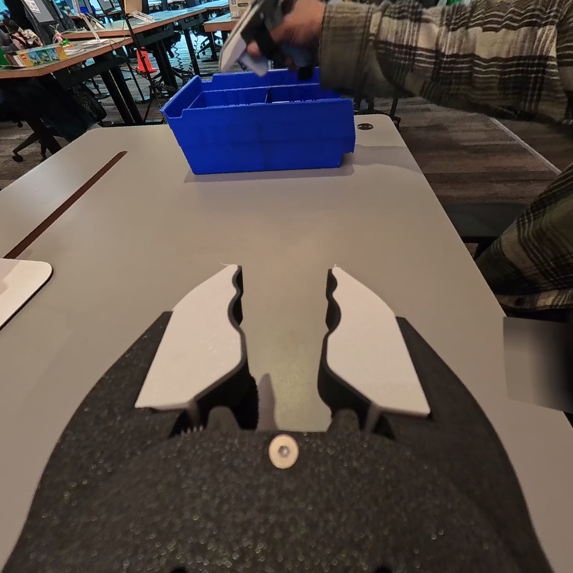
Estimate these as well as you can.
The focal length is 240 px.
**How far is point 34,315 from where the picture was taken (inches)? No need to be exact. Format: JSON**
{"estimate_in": 10}

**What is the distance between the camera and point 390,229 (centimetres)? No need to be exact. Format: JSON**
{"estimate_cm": 31}

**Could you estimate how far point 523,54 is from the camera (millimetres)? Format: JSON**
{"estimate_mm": 281}

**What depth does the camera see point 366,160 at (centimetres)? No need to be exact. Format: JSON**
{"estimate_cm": 43}

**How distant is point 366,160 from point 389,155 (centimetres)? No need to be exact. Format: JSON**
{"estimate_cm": 5}

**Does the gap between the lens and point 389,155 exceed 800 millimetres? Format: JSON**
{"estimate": false}

